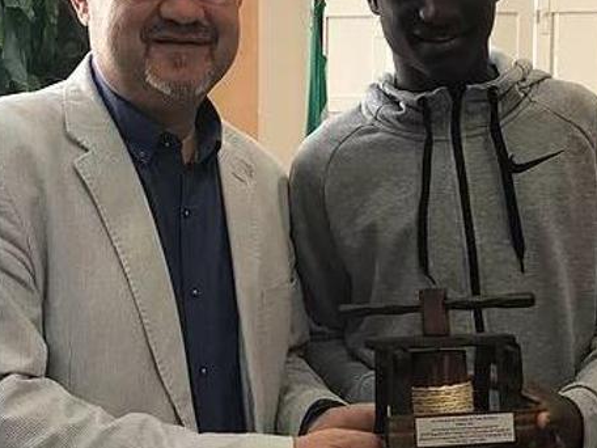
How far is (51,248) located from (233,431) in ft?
1.00

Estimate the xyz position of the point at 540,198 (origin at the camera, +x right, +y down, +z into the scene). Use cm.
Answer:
(29, -3, 127)

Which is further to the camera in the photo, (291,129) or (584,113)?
(291,129)

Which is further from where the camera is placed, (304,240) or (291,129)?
(291,129)

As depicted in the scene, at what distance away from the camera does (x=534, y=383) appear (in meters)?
1.22

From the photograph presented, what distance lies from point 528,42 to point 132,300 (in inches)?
151

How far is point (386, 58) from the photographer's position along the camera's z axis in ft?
15.9

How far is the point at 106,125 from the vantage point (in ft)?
4.02

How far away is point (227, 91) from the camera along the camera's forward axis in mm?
2537

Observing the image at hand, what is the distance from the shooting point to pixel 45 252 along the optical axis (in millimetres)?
1146

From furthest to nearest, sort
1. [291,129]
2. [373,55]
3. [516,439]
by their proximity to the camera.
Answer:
[373,55] → [291,129] → [516,439]

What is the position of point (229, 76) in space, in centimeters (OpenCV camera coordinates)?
(-16, -35, 252)

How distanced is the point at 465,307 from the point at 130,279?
1.18ft

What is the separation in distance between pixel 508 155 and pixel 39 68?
1.91 meters

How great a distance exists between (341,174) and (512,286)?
0.25 m

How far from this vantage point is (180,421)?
1.17m

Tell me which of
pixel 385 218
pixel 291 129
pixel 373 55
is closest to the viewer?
pixel 385 218

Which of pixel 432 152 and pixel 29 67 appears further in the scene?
pixel 29 67

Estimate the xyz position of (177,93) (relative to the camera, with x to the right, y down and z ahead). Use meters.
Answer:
(-0.14, -0.15, 1.23)

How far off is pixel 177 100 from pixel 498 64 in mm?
414

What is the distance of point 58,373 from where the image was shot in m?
1.14

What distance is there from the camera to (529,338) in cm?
128

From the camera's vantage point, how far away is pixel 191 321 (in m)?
1.22
